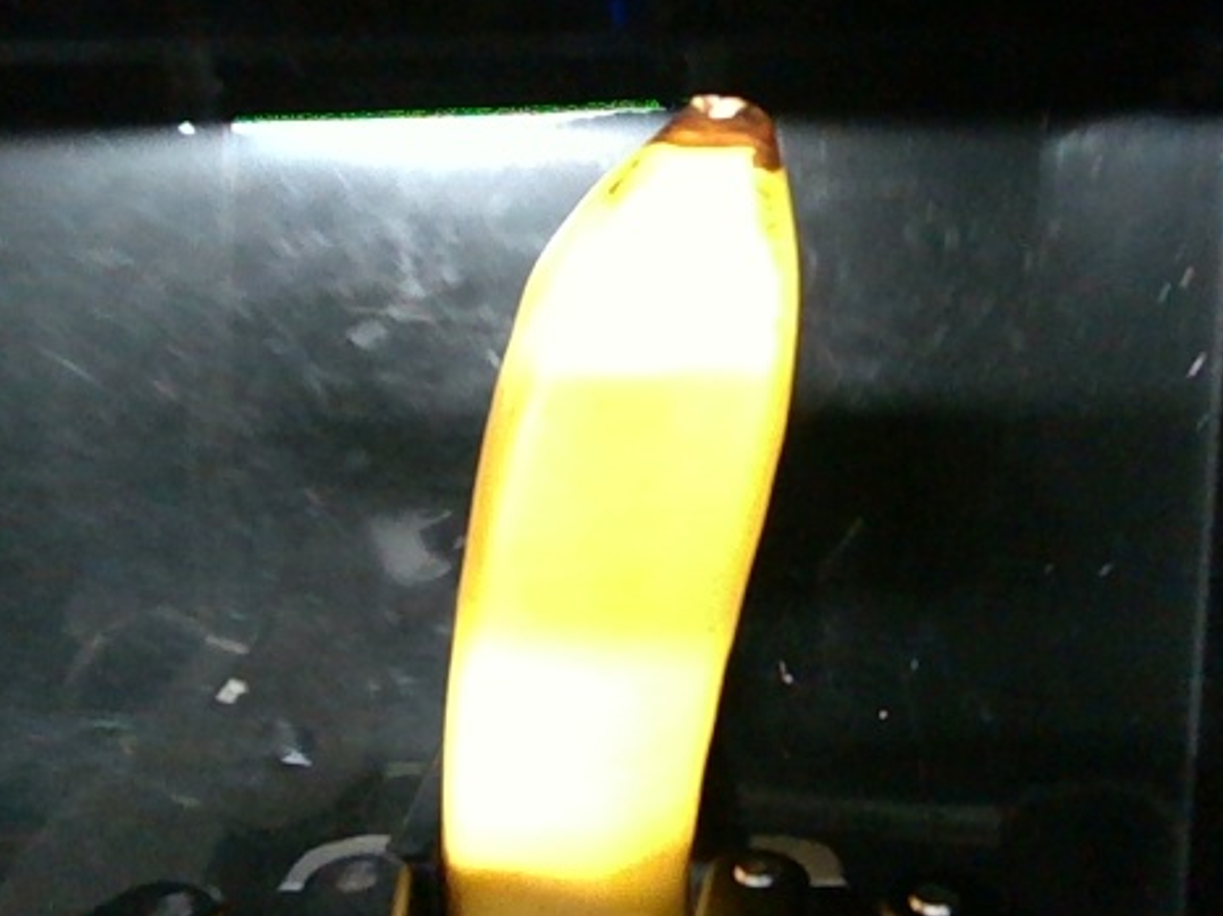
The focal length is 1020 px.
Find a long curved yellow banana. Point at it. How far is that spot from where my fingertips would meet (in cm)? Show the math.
Where the fingertips would meet: pixel (584, 797), depth ≈ 16.4 cm
Long curved yellow banana: pixel (636, 416), depth ≈ 11.3 cm
Forward = object depth − fingertip depth = 11.3 − 16.4 = -5.1 cm
Right of the fingertips ≈ 0.9 cm
Down from the fingertips ≈ -6.2 cm
Distance = √(forward² + right² + down²) = √((-5.1)² + 0.9² + (-6.2)²) = 8.1 cm
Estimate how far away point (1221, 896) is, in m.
0.16
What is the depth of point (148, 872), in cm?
16.8
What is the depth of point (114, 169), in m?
0.15
